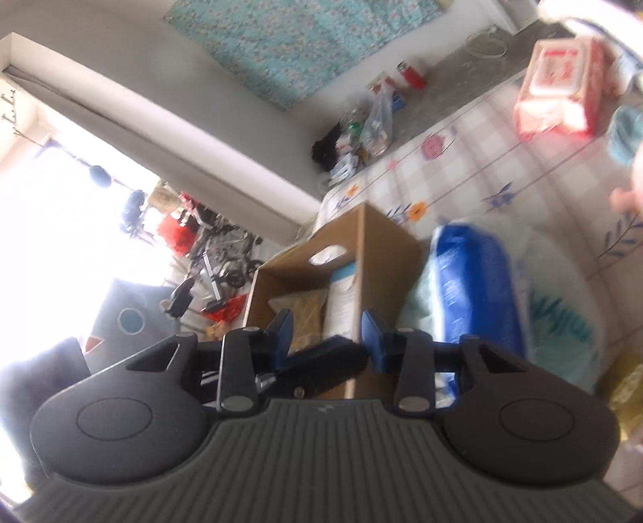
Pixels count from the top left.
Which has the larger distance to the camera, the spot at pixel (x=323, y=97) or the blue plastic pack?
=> The spot at pixel (x=323, y=97)
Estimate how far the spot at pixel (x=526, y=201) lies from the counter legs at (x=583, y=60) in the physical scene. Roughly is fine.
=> This photo doesn't show any counter legs.
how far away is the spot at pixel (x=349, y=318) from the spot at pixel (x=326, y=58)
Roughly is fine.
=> 1650 mm
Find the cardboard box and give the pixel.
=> (x=386, y=241)
